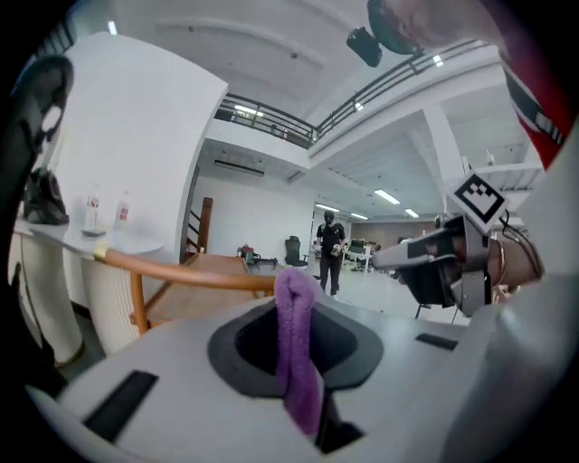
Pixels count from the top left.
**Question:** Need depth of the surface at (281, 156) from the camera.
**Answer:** Approx. 244.8 cm.

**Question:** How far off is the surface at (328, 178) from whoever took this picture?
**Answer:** Approx. 310.8 cm.

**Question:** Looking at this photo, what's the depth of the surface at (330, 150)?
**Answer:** Approx. 217.3 cm.

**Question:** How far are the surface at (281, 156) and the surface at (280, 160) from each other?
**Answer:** Approx. 8.5 cm.

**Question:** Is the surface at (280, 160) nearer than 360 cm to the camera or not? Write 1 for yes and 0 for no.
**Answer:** 1

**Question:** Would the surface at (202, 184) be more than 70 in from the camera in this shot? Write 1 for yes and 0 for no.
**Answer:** 1

